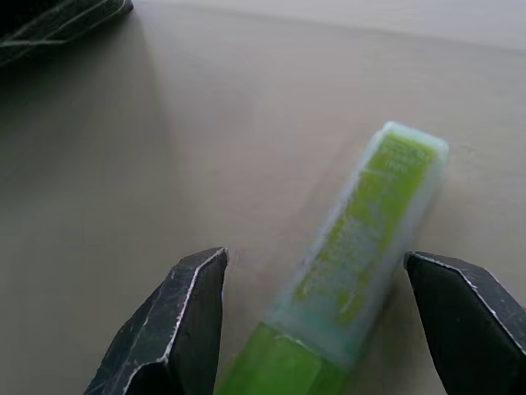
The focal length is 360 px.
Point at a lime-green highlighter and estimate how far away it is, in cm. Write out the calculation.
Position in the image: (354, 258)
Opposite edges: (306, 260), (381, 306)
Size in the image = sqrt((381 - 306)^2 + (306 - 260)^2) = 88 px
Real size: about 2.4 cm
Distance = focal length * real size / size in the image = 360 * 2.4 / 88 = 9.8 cm
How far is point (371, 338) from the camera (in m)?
0.104
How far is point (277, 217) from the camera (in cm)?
12.3
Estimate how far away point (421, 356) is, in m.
0.099
